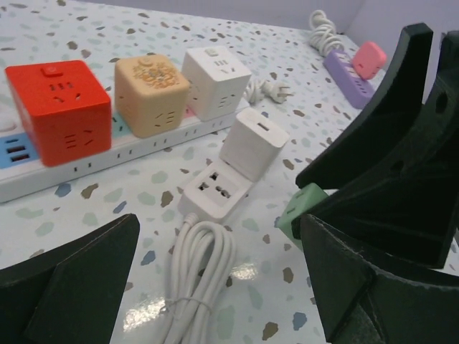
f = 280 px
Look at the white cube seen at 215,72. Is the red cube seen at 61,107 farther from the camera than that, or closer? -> Closer.
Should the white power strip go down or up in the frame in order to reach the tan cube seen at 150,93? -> Up.
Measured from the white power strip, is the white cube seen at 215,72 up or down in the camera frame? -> Up.
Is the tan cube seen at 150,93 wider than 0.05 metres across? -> Yes.
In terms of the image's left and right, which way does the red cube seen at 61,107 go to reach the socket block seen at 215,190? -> Right.
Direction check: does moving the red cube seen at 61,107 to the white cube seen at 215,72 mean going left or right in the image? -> Right.
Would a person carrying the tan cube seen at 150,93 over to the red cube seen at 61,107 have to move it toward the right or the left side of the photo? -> Left.
